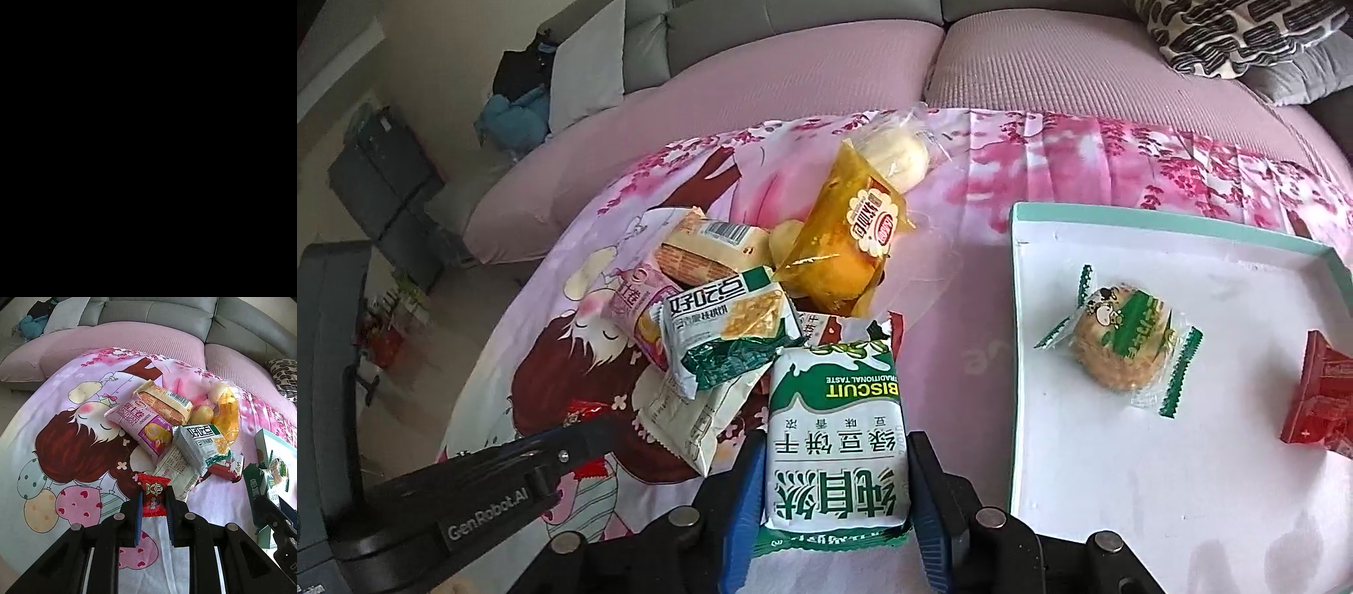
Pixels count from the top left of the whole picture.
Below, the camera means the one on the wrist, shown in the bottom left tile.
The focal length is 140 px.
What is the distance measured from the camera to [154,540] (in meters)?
0.138

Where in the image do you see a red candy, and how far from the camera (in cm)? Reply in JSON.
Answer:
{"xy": [153, 498], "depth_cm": 11.1}

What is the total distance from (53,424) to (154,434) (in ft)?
0.544

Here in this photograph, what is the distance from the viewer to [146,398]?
21.6cm

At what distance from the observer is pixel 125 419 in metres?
0.184

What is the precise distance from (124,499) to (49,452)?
130 millimetres

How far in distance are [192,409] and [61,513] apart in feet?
0.820

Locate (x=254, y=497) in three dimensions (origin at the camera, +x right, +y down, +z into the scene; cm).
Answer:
(11.2, 5.3, 11.0)

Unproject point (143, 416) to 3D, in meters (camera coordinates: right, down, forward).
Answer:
(-0.007, -0.039, 0.183)

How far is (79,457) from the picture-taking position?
0.176m

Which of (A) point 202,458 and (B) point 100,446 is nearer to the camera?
(A) point 202,458

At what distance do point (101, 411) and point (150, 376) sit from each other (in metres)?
0.136

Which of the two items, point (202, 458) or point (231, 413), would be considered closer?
point (202, 458)

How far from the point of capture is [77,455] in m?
0.177

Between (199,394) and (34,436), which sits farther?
(199,394)

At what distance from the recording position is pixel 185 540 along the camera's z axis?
0.061 m

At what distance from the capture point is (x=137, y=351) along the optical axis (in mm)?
364

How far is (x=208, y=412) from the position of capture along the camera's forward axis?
8.12 inches
